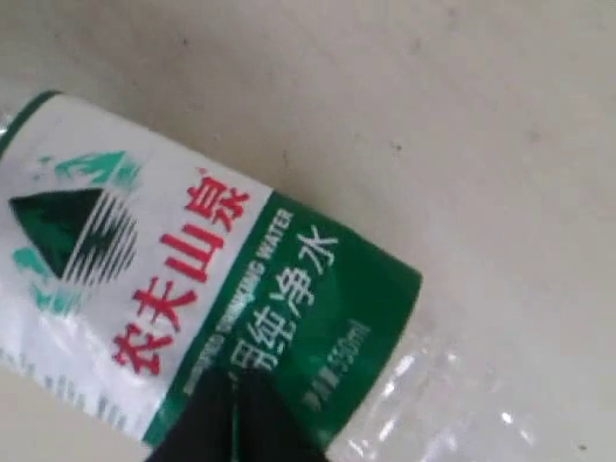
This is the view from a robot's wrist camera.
> With the photo rotated by one half turn, is the bottle at pixel (16, 198) to the right or left of the label at pixel (123, 266)?
right
> If paper is unrolled rightward across the image from beyond both, which of the label at pixel (123, 266) or the bottle at pixel (16, 198) vanishes under it first?
the bottle
